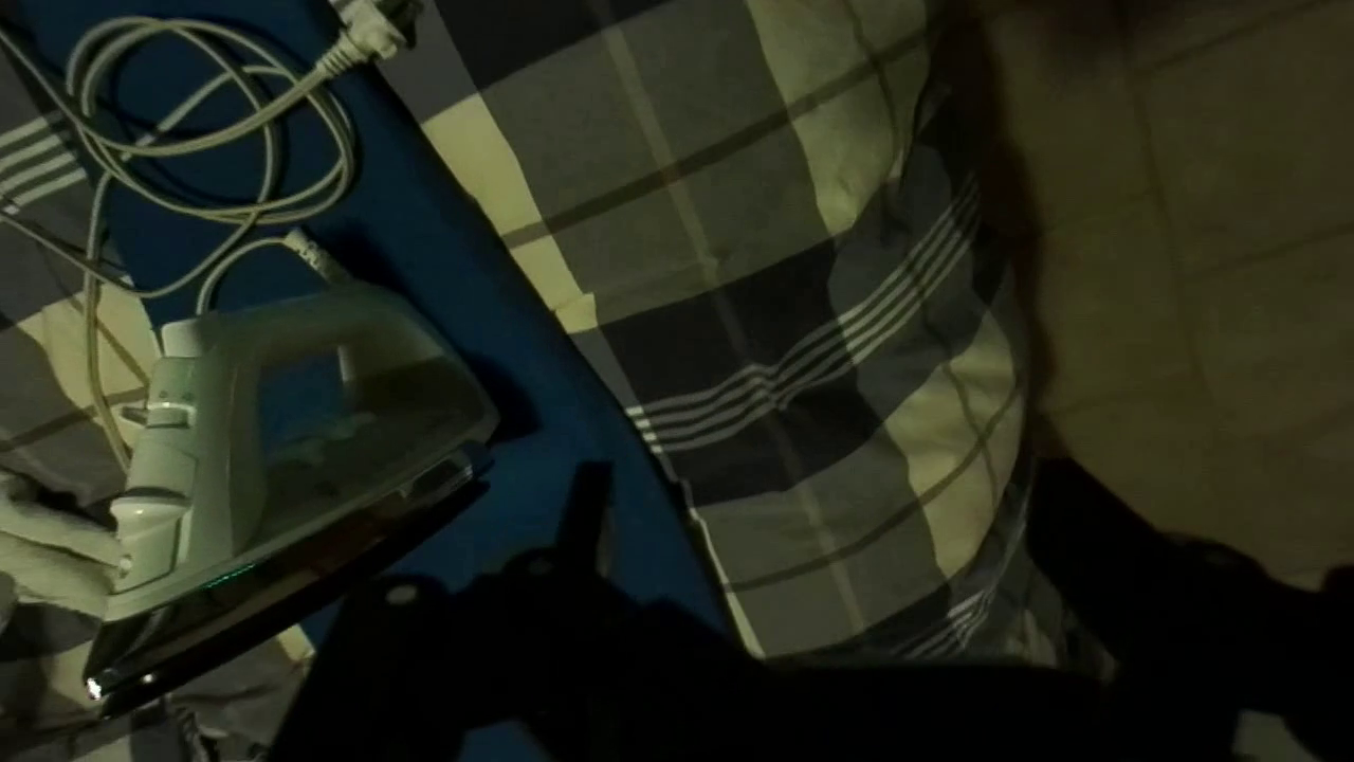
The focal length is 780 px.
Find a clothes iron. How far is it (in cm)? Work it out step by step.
Position in the image: (246, 527)
Edge pixels: (162, 344), (324, 603)
Size in the image = √((324 - 162)² + (603 - 344)²) = 305 px
Real size ≈ 12.8 cm
Distance = focal length · real size / size in the image = 780 · 12.8 / 305 = 32.7 cm
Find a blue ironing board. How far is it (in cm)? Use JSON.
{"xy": [406, 231], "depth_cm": 44.8}
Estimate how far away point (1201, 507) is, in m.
1.16
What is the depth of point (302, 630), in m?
0.65
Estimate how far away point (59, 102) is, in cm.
40.8
